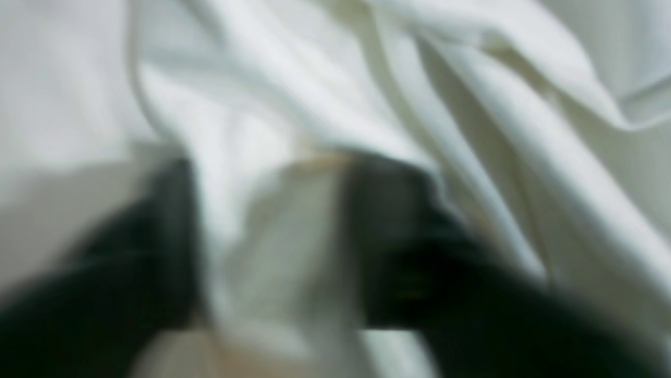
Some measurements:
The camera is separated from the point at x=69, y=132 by 10 cm.
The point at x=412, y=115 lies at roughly 11 cm from the camera.
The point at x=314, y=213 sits 10 cm from the camera.
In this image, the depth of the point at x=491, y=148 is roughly 11 cm.
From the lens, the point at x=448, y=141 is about 11 cm away.
